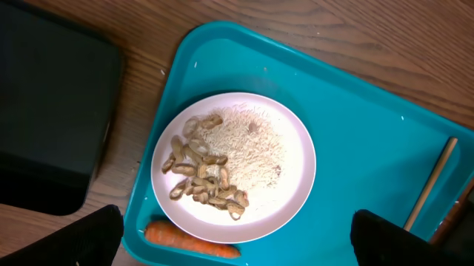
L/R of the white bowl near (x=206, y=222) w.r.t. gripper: Left
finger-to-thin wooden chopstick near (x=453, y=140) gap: 0.360m
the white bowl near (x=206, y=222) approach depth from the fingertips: 0.148m
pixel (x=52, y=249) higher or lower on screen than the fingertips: Lower
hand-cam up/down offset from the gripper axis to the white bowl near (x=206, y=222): 0.157m down
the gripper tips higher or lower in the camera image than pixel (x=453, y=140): Lower
